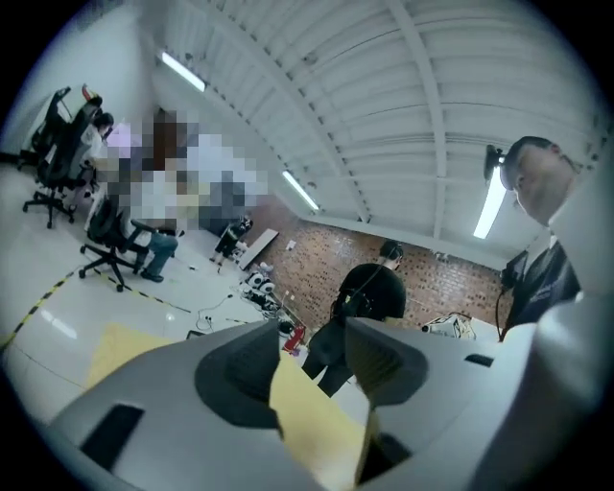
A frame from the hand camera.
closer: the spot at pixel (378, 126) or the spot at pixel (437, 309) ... The spot at pixel (378, 126).
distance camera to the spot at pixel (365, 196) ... 2.68 m.
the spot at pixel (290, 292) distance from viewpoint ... 3.43 m.
